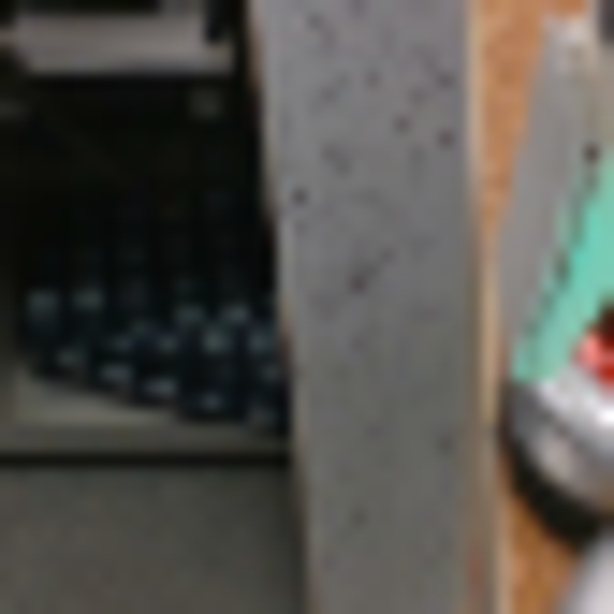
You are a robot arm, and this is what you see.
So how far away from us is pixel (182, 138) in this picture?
Roughly 1.82 meters.
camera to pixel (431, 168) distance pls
Roughly 1.34 meters.
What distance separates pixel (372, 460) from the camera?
Roughly 1.60 meters.
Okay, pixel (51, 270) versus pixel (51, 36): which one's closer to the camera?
Pixel (51, 36).
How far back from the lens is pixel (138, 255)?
Roughly 2.11 meters.
